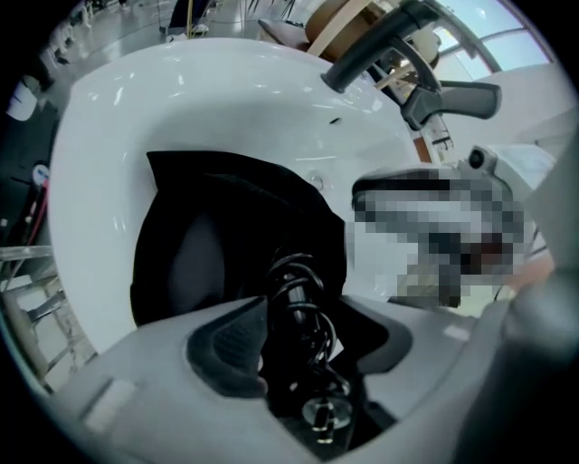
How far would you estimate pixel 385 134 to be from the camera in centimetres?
26.1

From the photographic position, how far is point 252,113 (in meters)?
0.118

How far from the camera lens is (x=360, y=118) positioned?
0.654ft

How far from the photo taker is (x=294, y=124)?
6.13 inches

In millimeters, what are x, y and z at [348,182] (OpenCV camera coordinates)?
(126, -114, 306)

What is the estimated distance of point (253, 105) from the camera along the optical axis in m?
0.110

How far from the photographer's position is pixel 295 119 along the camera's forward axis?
149mm

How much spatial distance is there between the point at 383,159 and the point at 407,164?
0.299 ft

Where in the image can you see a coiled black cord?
[296,304]

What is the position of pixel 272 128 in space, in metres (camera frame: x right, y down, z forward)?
(-0.029, -0.128, 0.147)

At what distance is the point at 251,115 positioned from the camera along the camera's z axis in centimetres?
12.0

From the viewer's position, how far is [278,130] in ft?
0.504

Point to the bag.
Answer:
[194,258]

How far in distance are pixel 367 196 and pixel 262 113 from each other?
0.468 ft
